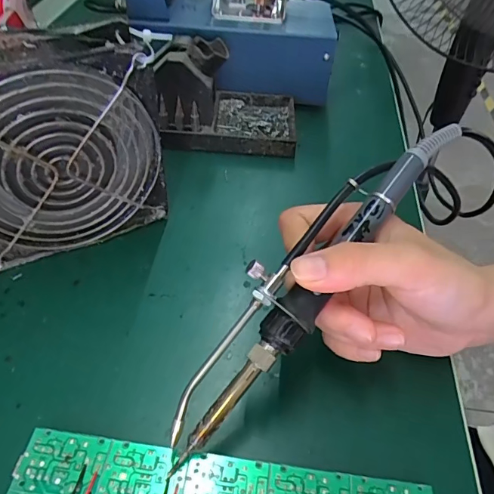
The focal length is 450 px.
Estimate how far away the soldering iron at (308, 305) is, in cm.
20.5
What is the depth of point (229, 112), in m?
0.336
